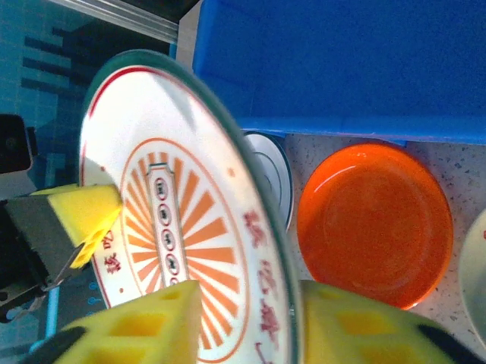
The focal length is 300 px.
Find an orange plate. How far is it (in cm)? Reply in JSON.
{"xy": [375, 220], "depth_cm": 27.0}
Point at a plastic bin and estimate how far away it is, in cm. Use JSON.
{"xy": [385, 70], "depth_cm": 27.0}
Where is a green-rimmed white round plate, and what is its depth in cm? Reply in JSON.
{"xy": [200, 220], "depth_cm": 12.5}
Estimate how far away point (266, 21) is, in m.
0.42
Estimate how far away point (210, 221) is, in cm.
11.7
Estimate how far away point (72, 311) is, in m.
0.69
